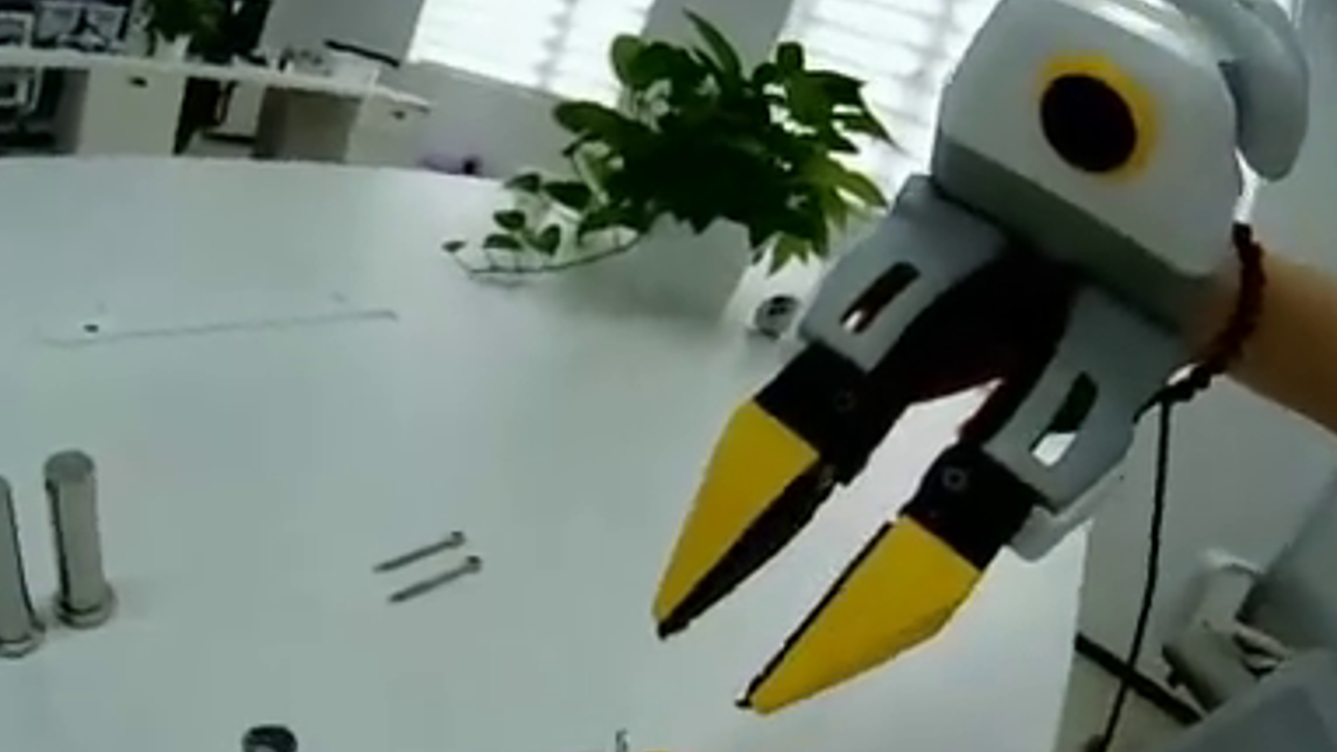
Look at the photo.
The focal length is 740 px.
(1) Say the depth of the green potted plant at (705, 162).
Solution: 31.1 inches
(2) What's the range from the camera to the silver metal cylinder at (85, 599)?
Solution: 8.6 inches
